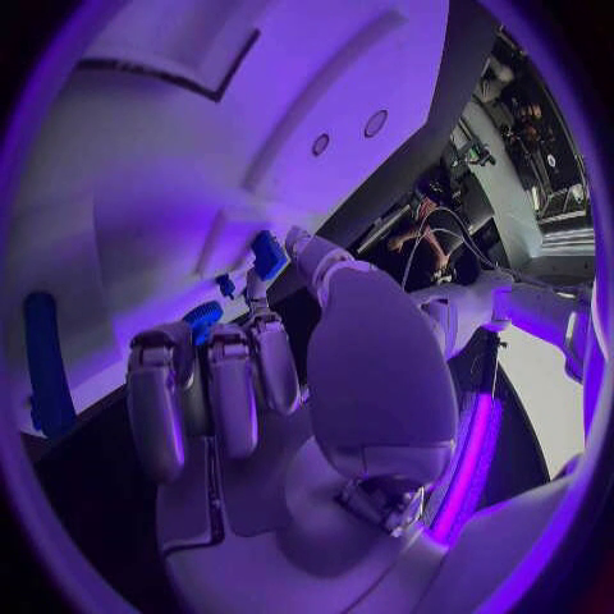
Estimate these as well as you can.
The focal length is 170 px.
Q1. From the camera's point of view, is the spot at (x=253, y=147) or the board at (x=192, y=141) farther away?
A) the spot at (x=253, y=147)
B) the board at (x=192, y=141)
A1. A

Q2. From the camera's point of view, is the spot at (x=307, y=154) or the spot at (x=150, y=324) farther away?
A) the spot at (x=307, y=154)
B) the spot at (x=150, y=324)
A2. B

Q3. From the camera's point of view, is the spot at (x=333, y=151) or the spot at (x=337, y=114) farther away?
A) the spot at (x=333, y=151)
B) the spot at (x=337, y=114)
A3. A

Q4. Is distance camera to the spot at (x=329, y=150) smaller than 2 inches?
A) Yes
B) No
A4. B

